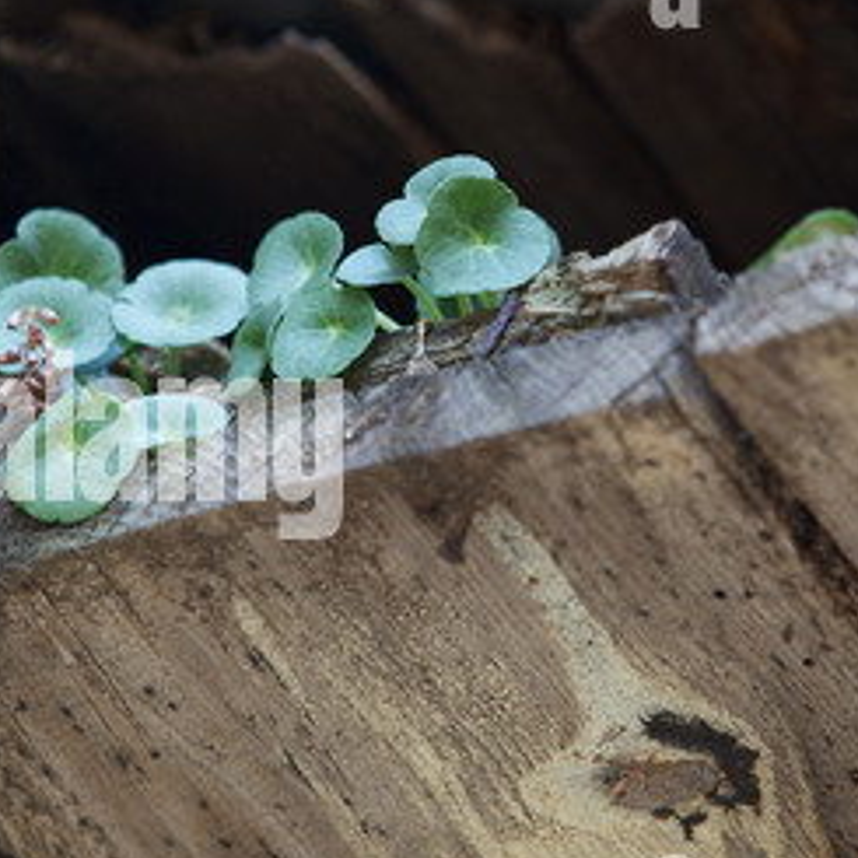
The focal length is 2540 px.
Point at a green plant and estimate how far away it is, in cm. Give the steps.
Pixel: (208, 306)
Edge pixels: (5, 390), (544, 222)
Span in pixels = √((544 - 5)² + (390 - 222)²) = 565 px
True span ≈ 14.8 cm
Depth = focal length × true span / span in pixels = 2540 × 14.8 / 565 = 66.5 cm
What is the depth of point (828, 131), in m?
0.86
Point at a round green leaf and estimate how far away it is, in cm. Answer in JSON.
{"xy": [68, 330], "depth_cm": 69.7}
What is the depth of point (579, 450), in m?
0.61
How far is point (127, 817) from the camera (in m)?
0.70
